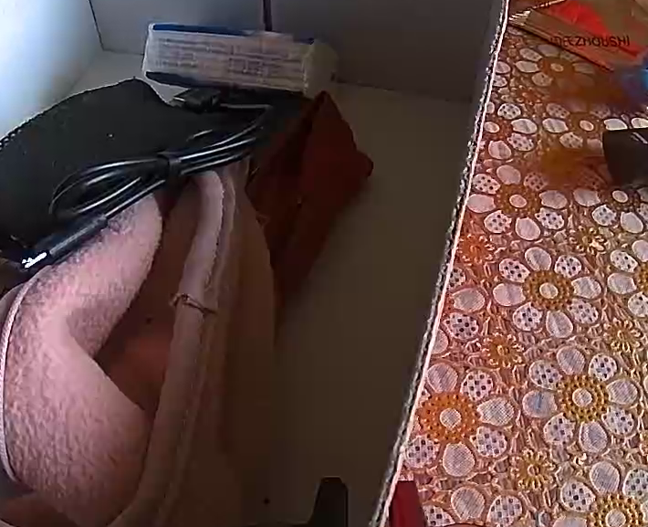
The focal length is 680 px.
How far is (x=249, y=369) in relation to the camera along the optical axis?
0.175 metres

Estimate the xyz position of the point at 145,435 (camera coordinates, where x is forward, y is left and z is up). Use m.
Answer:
(0.150, 0.042, -0.039)

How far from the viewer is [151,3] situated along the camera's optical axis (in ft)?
1.046

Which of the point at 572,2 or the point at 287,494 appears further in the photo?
the point at 572,2

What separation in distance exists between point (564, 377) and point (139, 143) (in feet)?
0.539

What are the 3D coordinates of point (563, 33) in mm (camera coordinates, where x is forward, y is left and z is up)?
(342, -128, 128)

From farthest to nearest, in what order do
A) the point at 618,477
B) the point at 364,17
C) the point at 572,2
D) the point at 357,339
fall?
the point at 572,2 → the point at 364,17 → the point at 357,339 → the point at 618,477

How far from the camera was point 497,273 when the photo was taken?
25.7 cm

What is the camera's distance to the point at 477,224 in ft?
0.892

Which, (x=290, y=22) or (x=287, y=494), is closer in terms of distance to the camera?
(x=287, y=494)

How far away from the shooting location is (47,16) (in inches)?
11.78

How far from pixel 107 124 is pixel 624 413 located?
0.659ft

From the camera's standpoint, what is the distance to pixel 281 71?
26.6 centimetres

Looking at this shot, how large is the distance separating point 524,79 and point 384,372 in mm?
180

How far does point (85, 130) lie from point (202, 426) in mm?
104

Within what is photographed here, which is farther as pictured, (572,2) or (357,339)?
(572,2)

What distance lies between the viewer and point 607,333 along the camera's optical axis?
0.789ft

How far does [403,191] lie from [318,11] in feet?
0.307

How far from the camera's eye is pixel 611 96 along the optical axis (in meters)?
0.320

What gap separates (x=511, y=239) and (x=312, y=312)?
86 millimetres

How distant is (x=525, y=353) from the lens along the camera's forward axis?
237 mm

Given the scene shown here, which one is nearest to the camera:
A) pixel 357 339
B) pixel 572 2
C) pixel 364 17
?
pixel 357 339

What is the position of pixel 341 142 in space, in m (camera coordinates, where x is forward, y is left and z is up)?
(0.272, -0.007, 0.049)
